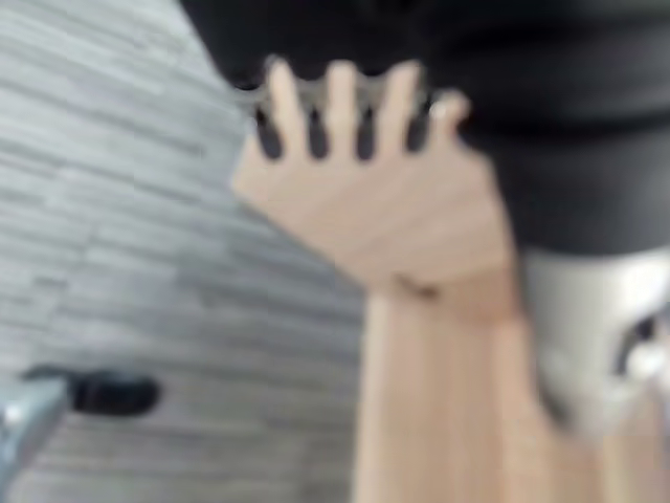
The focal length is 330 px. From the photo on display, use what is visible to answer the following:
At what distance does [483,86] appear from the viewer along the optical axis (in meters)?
0.064

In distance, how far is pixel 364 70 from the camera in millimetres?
98

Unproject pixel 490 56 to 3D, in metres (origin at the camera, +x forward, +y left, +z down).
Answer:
(0.073, -0.033, -0.048)

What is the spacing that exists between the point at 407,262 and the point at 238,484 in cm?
45.2

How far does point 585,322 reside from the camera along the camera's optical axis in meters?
0.091

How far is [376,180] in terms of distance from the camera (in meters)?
0.444

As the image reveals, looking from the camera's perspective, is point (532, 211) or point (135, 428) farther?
point (135, 428)

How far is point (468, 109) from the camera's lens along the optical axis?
0.233 ft

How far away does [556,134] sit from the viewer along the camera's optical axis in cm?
6.0

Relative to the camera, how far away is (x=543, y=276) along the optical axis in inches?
3.38

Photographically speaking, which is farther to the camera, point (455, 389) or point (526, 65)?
point (455, 389)

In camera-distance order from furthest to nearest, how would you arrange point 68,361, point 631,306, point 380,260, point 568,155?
1. point 380,260
2. point 68,361
3. point 631,306
4. point 568,155

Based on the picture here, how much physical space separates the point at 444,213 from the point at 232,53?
39.0cm

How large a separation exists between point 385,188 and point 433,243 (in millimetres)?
124

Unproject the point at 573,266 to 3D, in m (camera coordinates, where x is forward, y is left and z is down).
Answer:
(0.079, -0.055, -0.001)

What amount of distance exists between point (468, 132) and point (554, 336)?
0.227ft

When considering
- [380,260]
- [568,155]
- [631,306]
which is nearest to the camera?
[568,155]

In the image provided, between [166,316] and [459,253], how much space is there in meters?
0.445

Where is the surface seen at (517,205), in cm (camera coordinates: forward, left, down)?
(7.5, -4.0, -1.5)

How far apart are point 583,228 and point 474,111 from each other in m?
0.034

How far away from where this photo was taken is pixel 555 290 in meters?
0.087

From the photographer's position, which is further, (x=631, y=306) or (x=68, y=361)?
(x=68, y=361)

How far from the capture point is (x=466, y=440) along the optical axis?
610mm
